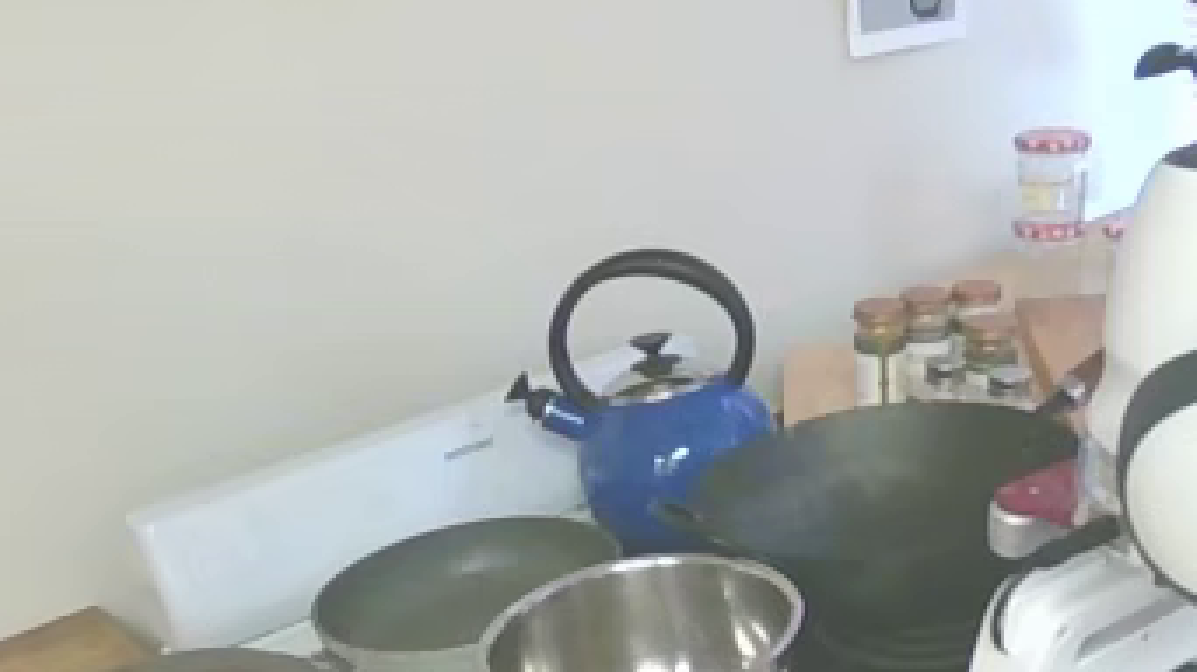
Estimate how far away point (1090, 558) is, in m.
0.59
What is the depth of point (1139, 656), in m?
0.62
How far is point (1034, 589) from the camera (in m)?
0.57
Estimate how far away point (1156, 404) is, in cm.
45.7
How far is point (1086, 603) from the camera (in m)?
0.58
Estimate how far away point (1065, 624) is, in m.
0.57
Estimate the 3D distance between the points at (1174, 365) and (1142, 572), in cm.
16.1
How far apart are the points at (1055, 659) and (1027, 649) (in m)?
0.01
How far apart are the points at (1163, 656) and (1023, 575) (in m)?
0.11
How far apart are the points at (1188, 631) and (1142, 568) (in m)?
0.07
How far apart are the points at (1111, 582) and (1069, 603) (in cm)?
2.6
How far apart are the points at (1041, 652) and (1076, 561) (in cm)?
4.2
